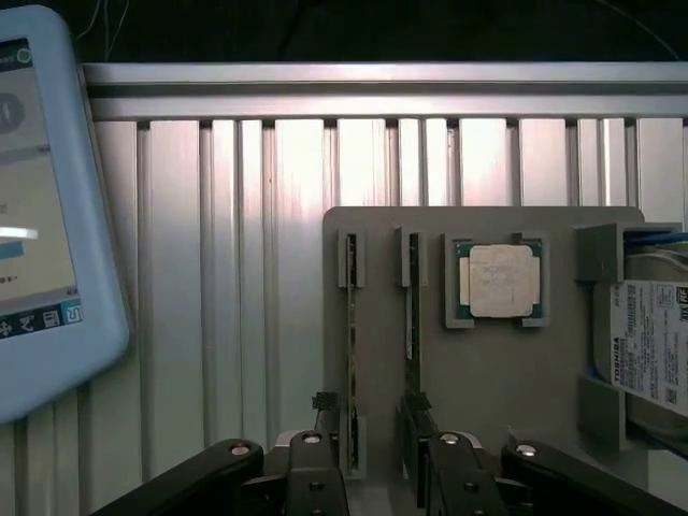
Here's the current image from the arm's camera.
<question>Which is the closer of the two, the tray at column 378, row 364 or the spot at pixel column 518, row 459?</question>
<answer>the spot at pixel column 518, row 459</answer>
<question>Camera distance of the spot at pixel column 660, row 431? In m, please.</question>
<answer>about 0.209 m</answer>
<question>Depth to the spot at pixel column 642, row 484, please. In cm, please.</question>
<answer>about 27.2 cm</answer>
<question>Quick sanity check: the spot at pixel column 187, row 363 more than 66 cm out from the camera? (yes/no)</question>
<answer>no</answer>
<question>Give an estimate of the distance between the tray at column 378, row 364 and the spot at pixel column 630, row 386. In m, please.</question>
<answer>about 0.139 m</answer>
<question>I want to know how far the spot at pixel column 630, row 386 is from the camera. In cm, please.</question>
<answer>about 22.8 cm</answer>
